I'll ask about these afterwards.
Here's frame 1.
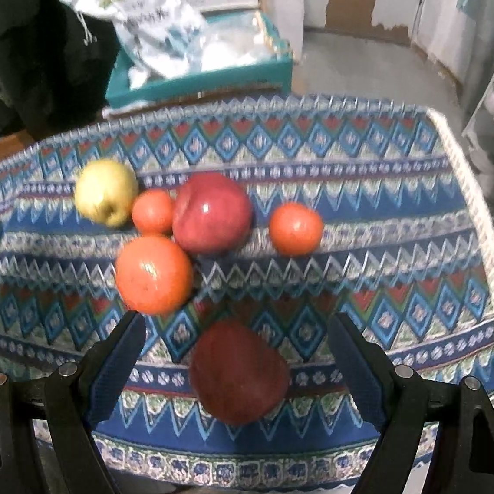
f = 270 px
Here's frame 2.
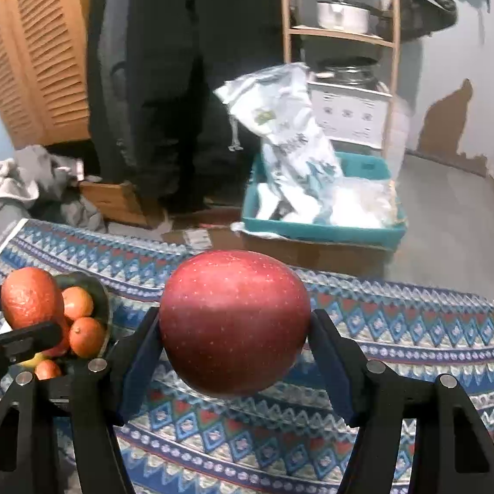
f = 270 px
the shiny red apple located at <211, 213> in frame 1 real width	6.7 centimetres
